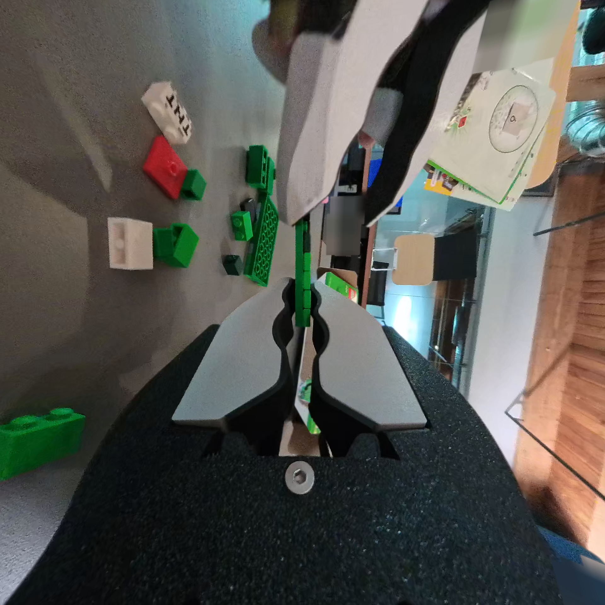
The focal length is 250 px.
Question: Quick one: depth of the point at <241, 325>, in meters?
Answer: 0.094 m

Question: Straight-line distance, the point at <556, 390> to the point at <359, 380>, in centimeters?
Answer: 469.7 cm

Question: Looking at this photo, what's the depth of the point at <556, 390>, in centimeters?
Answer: 327.3 cm

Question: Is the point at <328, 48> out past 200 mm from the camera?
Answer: no

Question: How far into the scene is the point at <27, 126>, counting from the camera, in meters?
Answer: 0.061 m

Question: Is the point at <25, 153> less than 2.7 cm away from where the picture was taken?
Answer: no

